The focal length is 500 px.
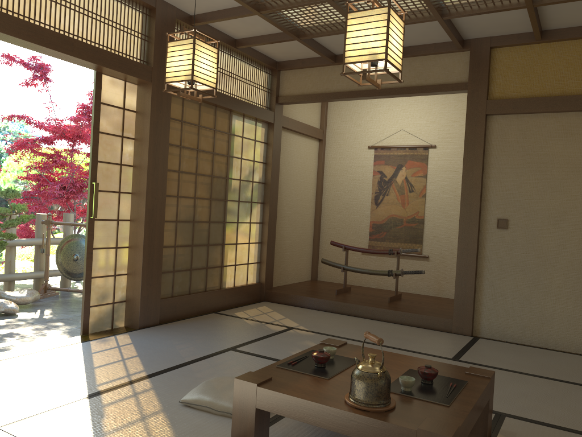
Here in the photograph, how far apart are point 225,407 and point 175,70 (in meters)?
1.94

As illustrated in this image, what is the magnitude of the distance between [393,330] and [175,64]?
3.40 meters

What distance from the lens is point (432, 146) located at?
668 cm

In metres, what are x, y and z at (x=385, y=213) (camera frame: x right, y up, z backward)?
(1.32, 0.08, -7.01)

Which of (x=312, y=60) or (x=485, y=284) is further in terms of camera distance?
(x=312, y=60)

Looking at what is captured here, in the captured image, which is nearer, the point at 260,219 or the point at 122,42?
the point at 122,42

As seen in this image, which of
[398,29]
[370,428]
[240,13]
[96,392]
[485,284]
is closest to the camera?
[370,428]

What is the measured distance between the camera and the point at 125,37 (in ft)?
14.3

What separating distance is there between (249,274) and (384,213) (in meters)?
2.14

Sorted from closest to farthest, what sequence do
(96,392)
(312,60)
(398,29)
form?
(398,29) → (96,392) → (312,60)

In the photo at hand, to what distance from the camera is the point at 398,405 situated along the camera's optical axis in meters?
2.16

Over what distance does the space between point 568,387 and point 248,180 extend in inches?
152

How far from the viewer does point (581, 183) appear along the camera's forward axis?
4.66m

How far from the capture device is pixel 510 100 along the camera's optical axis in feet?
16.1

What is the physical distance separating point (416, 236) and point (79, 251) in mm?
4330

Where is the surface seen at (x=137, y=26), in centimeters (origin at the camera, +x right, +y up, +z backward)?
(-136, 170, -447)

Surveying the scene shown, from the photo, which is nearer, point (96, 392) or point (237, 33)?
point (96, 392)

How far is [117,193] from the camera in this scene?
4.52 meters

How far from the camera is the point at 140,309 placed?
457 cm

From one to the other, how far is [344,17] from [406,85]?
1235 millimetres

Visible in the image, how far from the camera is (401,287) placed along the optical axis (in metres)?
6.90

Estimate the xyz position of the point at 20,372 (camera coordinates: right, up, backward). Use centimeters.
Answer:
(-175, -100, -325)

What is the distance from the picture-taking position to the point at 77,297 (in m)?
6.40
